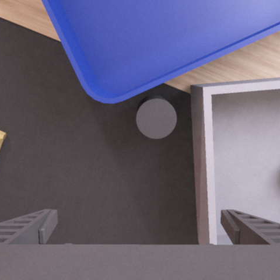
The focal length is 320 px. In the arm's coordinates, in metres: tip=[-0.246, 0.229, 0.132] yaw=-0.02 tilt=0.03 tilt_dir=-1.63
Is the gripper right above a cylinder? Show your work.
Cylinder: pixel (156, 116)
Going straight down, the gripper lands at: (138, 130)
Offset right in the picture ≈ 0.015 m
Offset up in the picture ≈ 0.020 m
Picture right, in the arm's axes = (cos(yaw), sin(yaw)) = (cos(-0.02), sin(-0.02)) = (1.000, -0.020)
Picture up, in the arm's axes = (-sin(yaw), cos(yaw)) = (0.020, 1.000)
Move = offset right * picture right + offset up * picture up = 0.015 * (1.000, -0.020) + 0.020 * (0.020, 1.000) = (0.015, 0.020) m
Target = tip + move = (-0.246, 0.229) + (0.015, 0.020) = (-0.231, 0.249) m
Distance to move = sqrt(0.015^2 + 0.020^2) = 0.025 m
Lined up (within 0.02 m)? 0.025 >= 0.02, so no
